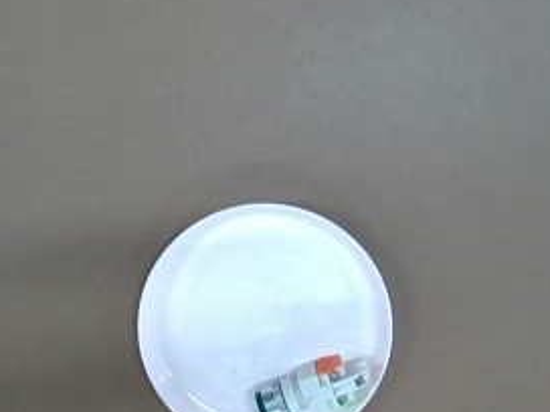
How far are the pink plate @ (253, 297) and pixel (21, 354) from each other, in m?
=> ~0.183 m.
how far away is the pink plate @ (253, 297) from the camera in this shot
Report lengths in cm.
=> ~57.2 cm.
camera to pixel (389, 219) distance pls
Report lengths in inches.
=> ~22.5 in.
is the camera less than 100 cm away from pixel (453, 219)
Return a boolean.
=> True
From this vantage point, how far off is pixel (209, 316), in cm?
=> ~57.3 cm.
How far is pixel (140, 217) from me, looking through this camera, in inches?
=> ~22.6 in.
